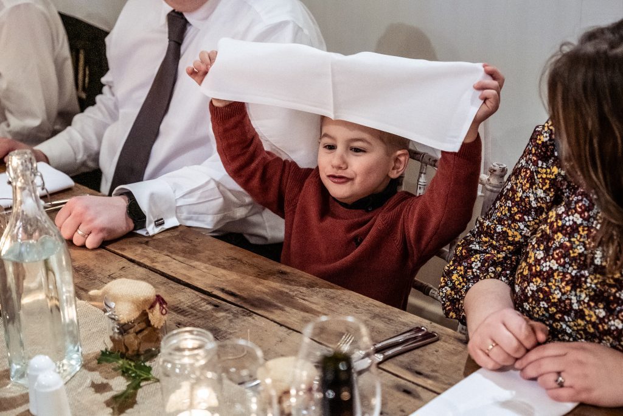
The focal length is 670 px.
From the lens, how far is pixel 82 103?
2785 mm

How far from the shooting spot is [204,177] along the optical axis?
165 centimetres

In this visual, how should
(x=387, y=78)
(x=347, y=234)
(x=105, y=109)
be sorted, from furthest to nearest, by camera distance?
(x=105, y=109)
(x=347, y=234)
(x=387, y=78)

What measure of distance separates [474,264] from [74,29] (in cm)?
216

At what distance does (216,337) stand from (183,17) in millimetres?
1130

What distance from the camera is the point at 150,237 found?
1435 millimetres

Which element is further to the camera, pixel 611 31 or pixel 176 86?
pixel 176 86

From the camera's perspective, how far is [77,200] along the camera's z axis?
4.68 feet

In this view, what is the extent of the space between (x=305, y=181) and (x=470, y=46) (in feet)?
2.57

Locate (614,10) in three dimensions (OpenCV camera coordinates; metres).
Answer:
(0.77, -0.50, 1.69)

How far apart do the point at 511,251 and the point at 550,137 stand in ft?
0.69

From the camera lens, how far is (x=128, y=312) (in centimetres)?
96

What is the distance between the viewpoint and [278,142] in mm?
1592

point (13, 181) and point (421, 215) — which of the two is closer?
point (13, 181)

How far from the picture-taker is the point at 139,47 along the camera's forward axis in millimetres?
2031

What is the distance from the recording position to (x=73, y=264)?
51.3 inches

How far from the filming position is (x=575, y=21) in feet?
5.82

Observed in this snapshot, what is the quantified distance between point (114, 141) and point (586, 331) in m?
1.54

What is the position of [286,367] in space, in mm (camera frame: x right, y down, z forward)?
(-30, 192, 805)

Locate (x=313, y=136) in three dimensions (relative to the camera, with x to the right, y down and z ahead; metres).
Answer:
(0.00, -0.17, 1.55)

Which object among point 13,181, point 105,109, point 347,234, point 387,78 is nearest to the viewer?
point 13,181

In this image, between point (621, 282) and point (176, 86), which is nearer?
point (621, 282)

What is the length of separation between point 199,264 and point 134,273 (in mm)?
123
